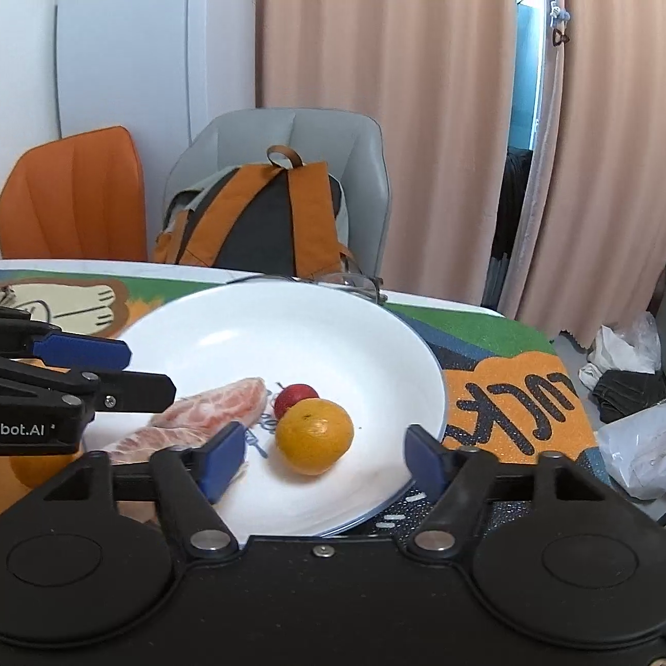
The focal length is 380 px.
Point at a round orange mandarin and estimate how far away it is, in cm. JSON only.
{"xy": [314, 436], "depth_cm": 17.3}
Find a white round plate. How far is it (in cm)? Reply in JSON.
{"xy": [354, 328], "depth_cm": 26.2}
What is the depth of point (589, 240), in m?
1.218
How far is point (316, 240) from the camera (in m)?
0.576
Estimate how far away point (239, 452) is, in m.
0.121
